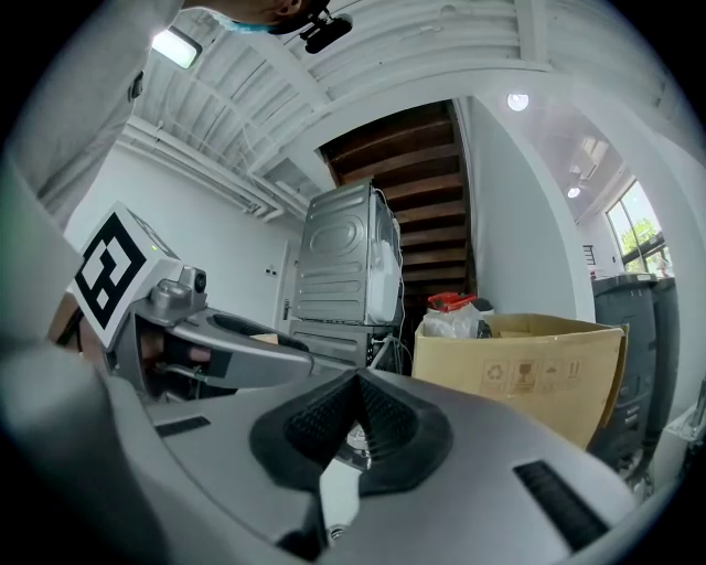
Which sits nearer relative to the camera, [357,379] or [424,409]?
[424,409]

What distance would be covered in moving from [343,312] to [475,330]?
54.5cm

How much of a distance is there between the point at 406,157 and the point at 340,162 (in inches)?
25.69

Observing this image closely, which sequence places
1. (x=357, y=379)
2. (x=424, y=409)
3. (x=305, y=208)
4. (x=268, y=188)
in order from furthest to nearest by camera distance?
1. (x=305, y=208)
2. (x=268, y=188)
3. (x=357, y=379)
4. (x=424, y=409)

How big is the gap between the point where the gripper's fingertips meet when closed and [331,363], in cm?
72.3

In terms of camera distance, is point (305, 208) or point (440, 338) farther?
point (305, 208)

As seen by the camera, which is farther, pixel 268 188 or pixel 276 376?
pixel 268 188

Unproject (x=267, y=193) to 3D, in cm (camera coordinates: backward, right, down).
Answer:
(-180.3, -111.1, -117.1)

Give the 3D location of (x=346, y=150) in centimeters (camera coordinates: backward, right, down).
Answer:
(-134.8, -8.3, -131.2)

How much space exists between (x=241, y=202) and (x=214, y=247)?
69.2 centimetres

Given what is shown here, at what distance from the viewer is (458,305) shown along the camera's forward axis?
1.803 ft

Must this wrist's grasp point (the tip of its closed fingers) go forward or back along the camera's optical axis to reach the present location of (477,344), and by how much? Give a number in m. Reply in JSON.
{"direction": "forward", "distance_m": 0.169}

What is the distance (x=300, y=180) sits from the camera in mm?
1891

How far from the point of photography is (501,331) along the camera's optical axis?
544mm

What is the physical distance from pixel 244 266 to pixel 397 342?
6.885ft

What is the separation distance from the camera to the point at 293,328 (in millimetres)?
911

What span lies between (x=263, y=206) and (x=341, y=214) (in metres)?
1.675

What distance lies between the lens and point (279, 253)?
8.137 feet

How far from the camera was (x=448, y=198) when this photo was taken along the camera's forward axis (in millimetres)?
1428

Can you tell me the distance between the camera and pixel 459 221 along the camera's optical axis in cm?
152.5

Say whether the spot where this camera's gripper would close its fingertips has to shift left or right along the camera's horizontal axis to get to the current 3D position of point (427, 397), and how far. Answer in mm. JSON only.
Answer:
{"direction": "right", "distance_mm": 40}

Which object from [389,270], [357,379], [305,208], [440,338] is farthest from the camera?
[305,208]

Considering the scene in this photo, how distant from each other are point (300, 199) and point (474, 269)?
2451 mm

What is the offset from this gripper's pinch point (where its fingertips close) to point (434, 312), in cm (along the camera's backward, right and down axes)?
(-51.4, 31.9, 5.2)

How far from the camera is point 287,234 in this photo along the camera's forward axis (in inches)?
102.74

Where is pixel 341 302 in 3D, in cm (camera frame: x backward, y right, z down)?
(-79.2, -6.7, 8.0)

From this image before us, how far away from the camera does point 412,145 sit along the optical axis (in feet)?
3.926
